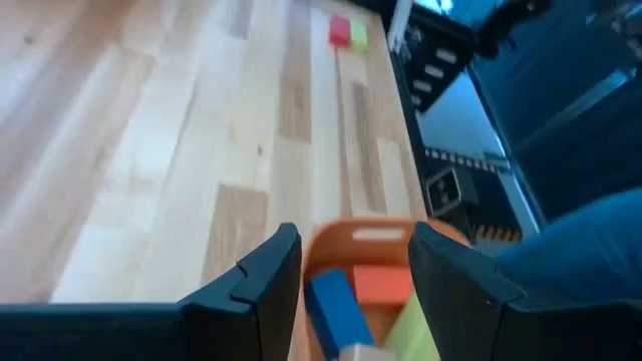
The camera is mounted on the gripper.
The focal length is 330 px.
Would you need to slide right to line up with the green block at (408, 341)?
yes

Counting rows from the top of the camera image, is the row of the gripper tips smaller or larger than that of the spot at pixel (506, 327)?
smaller

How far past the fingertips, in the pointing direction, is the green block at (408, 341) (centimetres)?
8.7

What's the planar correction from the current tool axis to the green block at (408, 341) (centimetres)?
right 5.2, then down 13.4

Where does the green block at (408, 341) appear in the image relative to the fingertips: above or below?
below

